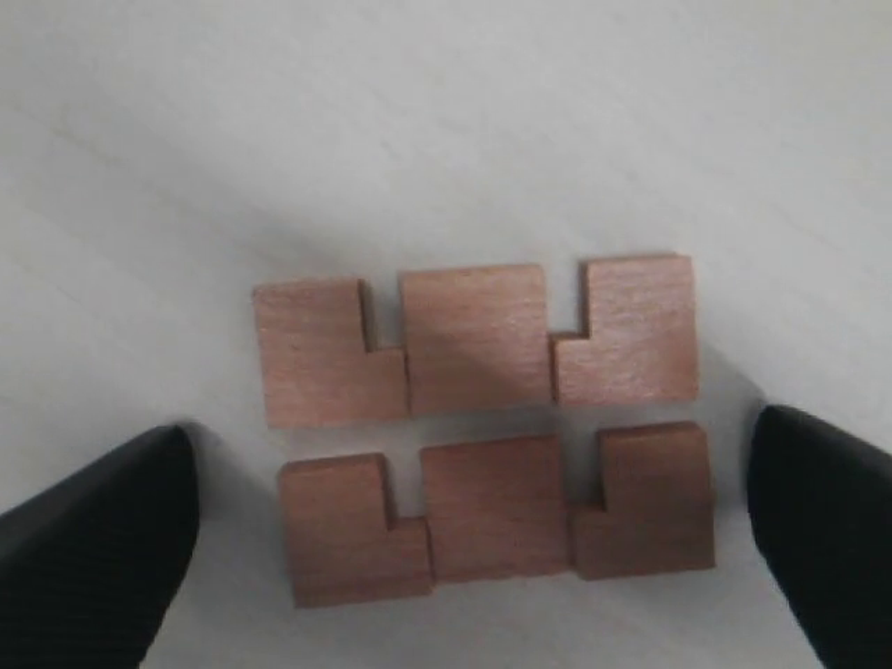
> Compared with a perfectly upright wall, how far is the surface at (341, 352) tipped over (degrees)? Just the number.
90
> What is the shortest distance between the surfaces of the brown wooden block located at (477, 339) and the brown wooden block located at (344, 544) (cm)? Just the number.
1.0
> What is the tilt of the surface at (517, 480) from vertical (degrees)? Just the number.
87
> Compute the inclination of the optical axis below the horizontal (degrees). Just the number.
81
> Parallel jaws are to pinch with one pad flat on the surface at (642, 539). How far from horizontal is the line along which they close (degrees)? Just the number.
86
